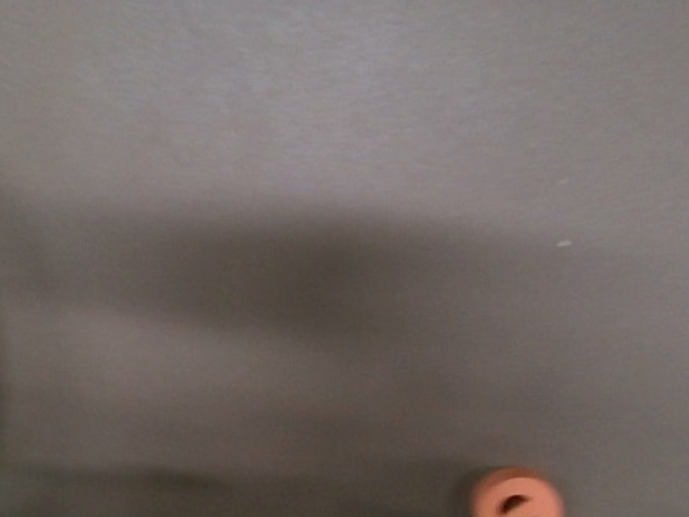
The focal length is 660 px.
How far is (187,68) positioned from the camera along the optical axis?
185 mm

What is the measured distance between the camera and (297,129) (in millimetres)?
189

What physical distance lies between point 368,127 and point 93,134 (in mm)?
78

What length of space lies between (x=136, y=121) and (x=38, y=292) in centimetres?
5.9

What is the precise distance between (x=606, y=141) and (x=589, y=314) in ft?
0.165

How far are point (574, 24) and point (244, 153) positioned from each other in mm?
97

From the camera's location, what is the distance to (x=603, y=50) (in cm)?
19.1

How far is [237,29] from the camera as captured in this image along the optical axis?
185 mm

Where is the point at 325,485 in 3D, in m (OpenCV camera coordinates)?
(-0.006, 0.072, 0.204)

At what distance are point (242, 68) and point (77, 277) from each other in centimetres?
7.8

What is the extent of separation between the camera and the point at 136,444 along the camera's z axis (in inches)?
7.83

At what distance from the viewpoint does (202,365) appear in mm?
197

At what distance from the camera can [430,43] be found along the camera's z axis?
7.42 inches

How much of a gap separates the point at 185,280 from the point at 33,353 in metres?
0.053

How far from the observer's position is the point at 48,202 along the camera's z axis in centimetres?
18.7

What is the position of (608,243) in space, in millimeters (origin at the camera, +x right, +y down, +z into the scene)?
(77, -4, 199)

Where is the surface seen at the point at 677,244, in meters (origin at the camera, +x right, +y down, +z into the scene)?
(0.097, -0.004, 0.200)

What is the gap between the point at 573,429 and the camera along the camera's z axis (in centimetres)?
20.6
